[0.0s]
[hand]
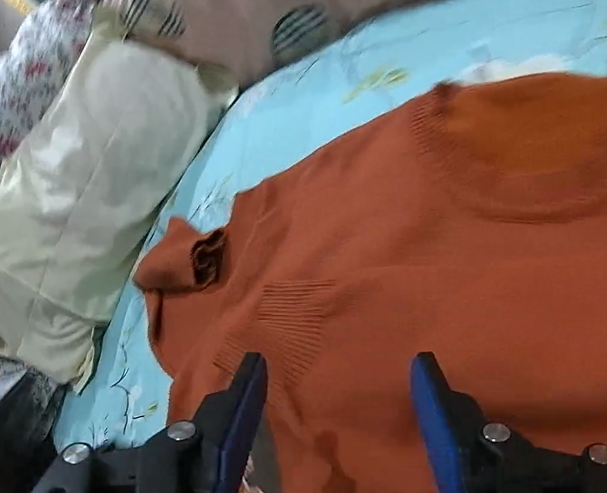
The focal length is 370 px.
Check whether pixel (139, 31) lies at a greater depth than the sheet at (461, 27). yes
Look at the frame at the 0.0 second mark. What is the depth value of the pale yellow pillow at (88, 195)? I'd estimate 0.488 meters.
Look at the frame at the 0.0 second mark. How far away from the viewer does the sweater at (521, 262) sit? Approximately 0.146 meters.
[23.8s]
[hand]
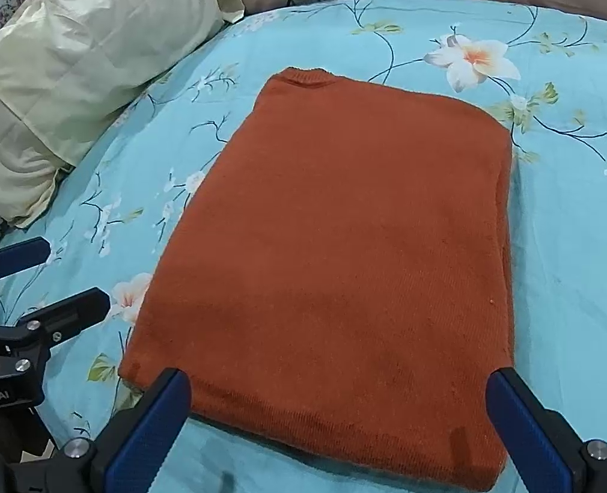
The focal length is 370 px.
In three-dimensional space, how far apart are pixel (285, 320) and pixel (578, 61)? Looks like 0.413 meters.
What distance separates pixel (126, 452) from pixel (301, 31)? Best guess: 0.556 meters.
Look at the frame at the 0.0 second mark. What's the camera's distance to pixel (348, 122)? It's about 0.322 meters away.
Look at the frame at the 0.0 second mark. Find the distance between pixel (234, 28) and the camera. The depth is 0.462 meters.
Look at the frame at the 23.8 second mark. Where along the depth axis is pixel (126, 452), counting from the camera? Pixel (126, 452) sits about 0.071 meters away.
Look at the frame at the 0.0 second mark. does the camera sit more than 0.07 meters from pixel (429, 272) yes
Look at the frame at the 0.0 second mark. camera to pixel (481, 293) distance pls It's 0.142 meters away.
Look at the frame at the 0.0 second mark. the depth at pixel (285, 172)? Roughly 0.338 meters from the viewpoint.
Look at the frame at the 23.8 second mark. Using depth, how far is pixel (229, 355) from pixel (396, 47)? Straight line: 0.392 meters.
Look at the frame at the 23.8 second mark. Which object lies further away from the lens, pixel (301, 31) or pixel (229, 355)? My answer is pixel (301, 31).
